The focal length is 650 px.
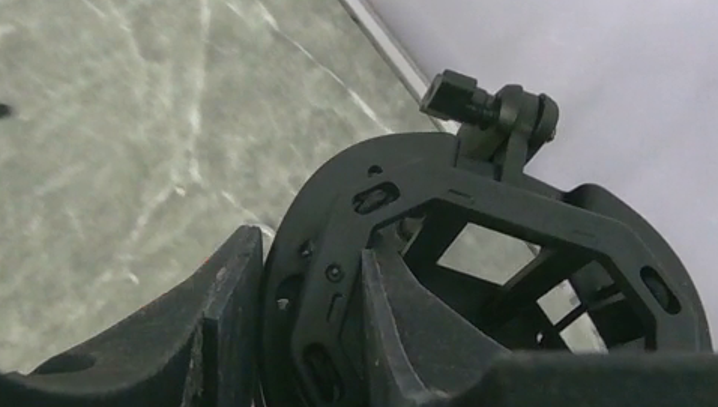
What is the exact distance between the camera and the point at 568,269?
0.538ft

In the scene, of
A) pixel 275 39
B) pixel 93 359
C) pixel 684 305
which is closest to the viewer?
pixel 93 359

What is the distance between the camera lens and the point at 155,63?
1.678 feet

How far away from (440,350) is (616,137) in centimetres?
37.6

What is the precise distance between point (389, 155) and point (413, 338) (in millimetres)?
79

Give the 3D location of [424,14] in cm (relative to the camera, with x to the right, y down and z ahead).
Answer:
(5.3, -15.5, 52.5)

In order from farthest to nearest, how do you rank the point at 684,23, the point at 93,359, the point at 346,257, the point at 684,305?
the point at 684,23
the point at 684,305
the point at 346,257
the point at 93,359

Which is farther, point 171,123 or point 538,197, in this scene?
point 171,123

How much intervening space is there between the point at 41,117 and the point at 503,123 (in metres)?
0.428

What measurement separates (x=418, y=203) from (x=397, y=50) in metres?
0.428

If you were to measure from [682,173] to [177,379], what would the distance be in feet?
1.250

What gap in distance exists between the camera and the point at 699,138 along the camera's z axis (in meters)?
0.360

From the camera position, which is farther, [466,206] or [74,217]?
[74,217]

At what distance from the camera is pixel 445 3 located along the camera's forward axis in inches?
19.20

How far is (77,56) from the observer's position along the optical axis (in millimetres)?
504

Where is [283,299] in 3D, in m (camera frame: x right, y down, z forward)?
(-0.016, 0.020, 0.136)

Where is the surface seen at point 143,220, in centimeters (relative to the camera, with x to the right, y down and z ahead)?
(-16.2, 1.2, 48.5)

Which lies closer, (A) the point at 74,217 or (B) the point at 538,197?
(B) the point at 538,197

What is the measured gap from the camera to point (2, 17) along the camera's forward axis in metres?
0.502

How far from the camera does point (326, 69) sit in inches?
20.88

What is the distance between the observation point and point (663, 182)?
1.334ft

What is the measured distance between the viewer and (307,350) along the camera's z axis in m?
0.131

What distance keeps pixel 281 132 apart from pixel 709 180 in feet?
0.978
